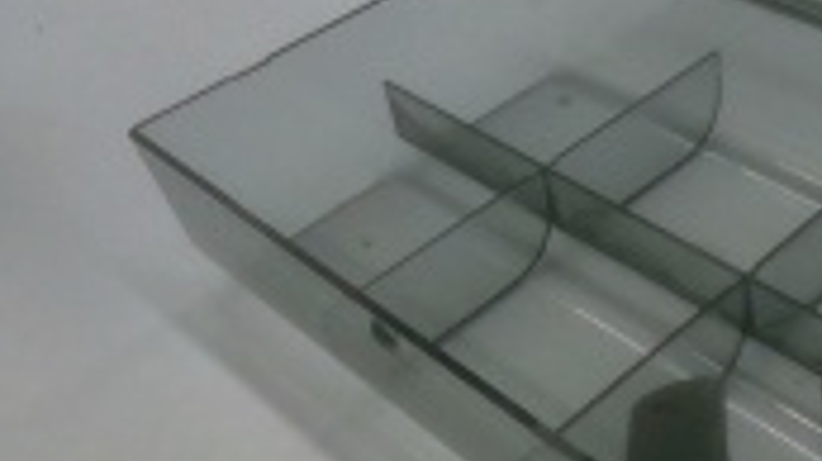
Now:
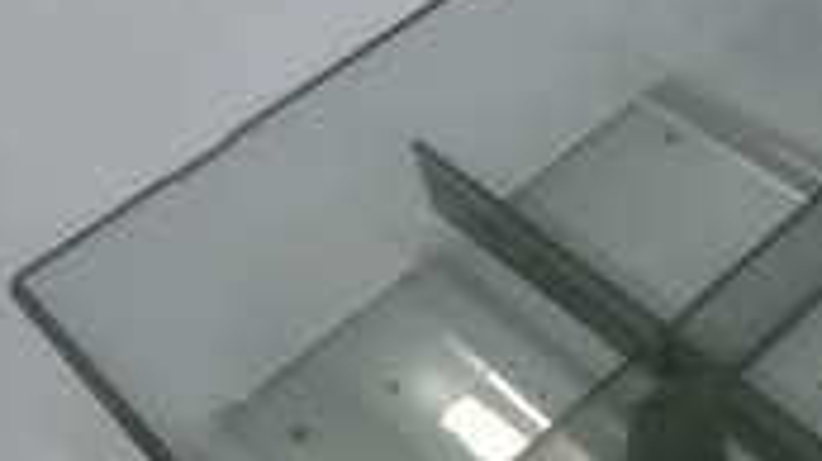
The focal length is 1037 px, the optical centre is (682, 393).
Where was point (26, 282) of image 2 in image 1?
[141, 131]
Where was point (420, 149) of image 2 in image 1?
[390, 88]
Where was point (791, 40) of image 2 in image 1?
[647, 40]
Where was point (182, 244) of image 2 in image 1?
[235, 126]
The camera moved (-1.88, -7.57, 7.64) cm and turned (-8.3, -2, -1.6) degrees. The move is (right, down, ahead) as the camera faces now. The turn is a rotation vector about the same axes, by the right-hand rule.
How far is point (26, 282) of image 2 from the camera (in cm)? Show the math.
In image 1: (141, 131)
Lens distortion: small
Without the rotation = (141, 131) rotated by (8.3, 2, 1.6) degrees = (171, -45)
Shift in y = -45 - 282 = -327 px
Pixels from centre = -45 - 393 = -438 px
Depth = (focal length * move down - pixels from centre * move ahead) / shift = (1037 * (-7.57) - (-438) * 7.64) / (-327) = (-7850.09 - (-3346.32)) / (-327) = -4503.77 / (-327) = 13.8 cm
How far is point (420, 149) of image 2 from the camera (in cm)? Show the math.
In image 1: (390, 88)
Lens distortion: small
Without the rotation = (390, 88) rotated by (8.3, 2, 1.6) degrees = (425, -88)
Shift in y = -88 - 149 = -237 px
Pixels from centre = -88 - 393 = -481 px
Depth = (focal length * move down - pixels from centre * move ahead) / shift = (1037 * (-7.57) - (-481) * 7.64) / (-237) = (-7850.09 - (-3674.84)) / (-237) = -4175.25 / (-237) = 17.6 cm
